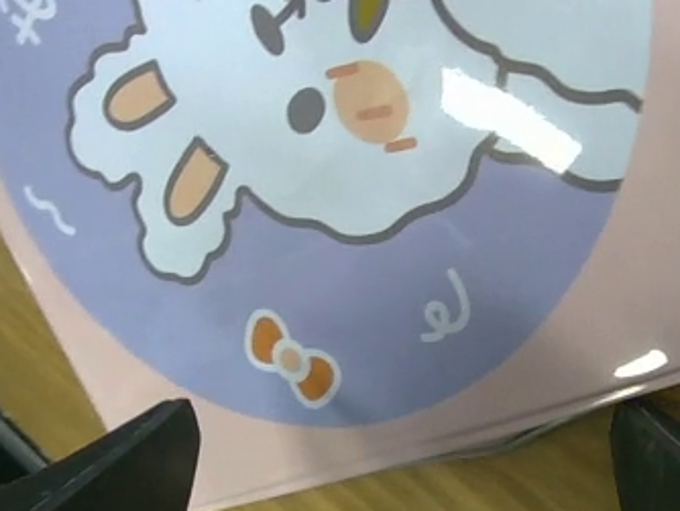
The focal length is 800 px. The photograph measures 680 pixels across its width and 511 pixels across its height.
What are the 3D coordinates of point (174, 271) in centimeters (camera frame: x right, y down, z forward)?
(-3.7, 0.4, 18.7)

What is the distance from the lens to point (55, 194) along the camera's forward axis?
201 mm

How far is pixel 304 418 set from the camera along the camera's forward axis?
17.7 centimetres

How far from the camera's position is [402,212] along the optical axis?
151 millimetres

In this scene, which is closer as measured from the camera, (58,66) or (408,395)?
(408,395)

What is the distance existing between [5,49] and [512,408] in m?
0.142

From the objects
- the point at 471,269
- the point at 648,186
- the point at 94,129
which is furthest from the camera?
the point at 94,129

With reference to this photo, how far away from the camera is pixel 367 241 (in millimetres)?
156

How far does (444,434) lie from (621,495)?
0.038 metres

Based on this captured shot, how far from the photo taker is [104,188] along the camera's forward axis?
19.1 centimetres

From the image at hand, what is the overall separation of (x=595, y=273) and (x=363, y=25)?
60mm

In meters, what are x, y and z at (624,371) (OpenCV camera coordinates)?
(0.049, 0.020, 0.134)

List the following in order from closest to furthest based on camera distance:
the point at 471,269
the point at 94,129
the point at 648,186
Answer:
1. the point at 648,186
2. the point at 471,269
3. the point at 94,129

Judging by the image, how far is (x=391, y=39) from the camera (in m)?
0.143

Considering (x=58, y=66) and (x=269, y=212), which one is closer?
(x=269, y=212)

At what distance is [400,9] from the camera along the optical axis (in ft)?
0.461

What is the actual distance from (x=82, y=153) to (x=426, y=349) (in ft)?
0.308

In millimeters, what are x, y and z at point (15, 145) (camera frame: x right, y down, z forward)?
(-78, -26, 204)

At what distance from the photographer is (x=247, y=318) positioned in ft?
0.586

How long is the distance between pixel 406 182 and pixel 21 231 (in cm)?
11.2

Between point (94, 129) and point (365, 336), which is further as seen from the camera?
point (94, 129)

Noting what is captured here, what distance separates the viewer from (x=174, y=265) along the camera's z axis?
18.6 centimetres
